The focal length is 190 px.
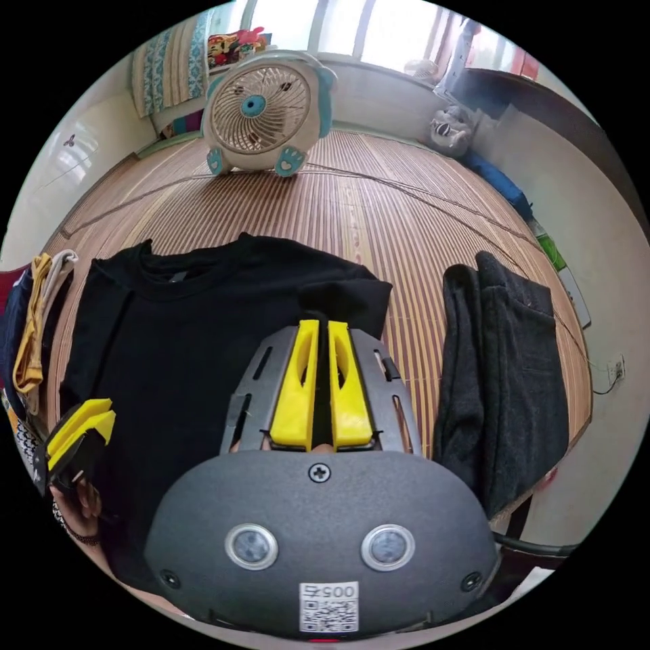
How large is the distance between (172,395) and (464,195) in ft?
3.051

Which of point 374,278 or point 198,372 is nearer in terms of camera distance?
point 198,372

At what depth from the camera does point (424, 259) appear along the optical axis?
0.282 meters

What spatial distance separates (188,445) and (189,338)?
125 mm

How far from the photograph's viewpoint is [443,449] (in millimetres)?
161

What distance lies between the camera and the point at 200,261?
23.2 centimetres

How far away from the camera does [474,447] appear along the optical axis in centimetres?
15.7

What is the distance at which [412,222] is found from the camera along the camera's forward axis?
32.4 centimetres

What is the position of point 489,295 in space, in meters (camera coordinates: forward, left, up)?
(0.196, -0.217, 0.043)

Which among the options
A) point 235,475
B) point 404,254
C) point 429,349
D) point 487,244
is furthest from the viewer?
point 487,244

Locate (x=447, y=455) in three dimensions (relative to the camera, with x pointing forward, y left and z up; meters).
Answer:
(0.154, -0.132, -0.139)

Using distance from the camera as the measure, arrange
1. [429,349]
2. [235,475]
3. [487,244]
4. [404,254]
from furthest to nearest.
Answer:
[487,244]
[404,254]
[429,349]
[235,475]

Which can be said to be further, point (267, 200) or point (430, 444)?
point (267, 200)

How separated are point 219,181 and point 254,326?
16.53 inches

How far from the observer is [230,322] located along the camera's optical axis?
0.682 ft

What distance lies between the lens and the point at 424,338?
227 millimetres

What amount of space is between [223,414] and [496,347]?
12.75 inches

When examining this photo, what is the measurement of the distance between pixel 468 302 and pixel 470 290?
0.055 ft

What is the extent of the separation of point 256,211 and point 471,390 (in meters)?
0.433

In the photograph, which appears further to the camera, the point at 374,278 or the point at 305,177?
the point at 305,177

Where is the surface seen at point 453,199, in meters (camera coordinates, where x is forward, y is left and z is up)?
(0.431, -0.392, 0.399)

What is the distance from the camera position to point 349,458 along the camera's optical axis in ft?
0.156

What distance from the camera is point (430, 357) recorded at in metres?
0.218
